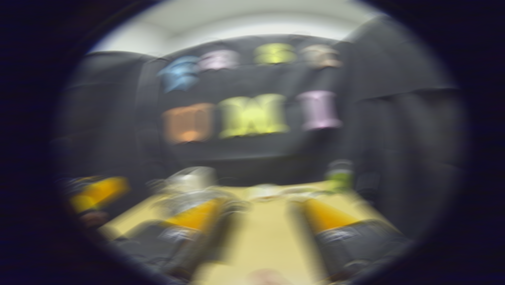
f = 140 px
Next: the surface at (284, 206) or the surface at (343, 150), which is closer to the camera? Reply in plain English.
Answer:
The nearer one is the surface at (284, 206).
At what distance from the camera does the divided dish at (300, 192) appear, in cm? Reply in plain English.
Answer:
61.8 centimetres, roughly.
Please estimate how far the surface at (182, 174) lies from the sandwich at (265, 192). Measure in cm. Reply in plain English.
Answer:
My estimate is 45.2 centimetres.
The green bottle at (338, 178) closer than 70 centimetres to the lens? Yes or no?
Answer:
Yes
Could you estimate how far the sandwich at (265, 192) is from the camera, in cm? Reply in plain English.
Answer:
Somewhere near 64.1 centimetres.
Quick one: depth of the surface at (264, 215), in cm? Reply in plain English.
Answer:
Depth: 48.5 centimetres.
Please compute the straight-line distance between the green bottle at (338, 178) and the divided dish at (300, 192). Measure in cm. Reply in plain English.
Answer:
About 21.3 centimetres, straight-line.
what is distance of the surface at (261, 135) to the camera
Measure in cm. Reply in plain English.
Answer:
It's roughly 88.8 centimetres from the lens.
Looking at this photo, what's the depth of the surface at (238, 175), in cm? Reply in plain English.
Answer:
About 91.0 centimetres from the camera.
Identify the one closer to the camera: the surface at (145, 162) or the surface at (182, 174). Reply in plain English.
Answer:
The nearer one is the surface at (182, 174).
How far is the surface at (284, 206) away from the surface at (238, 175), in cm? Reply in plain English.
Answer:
Best guess: 44.6 centimetres.
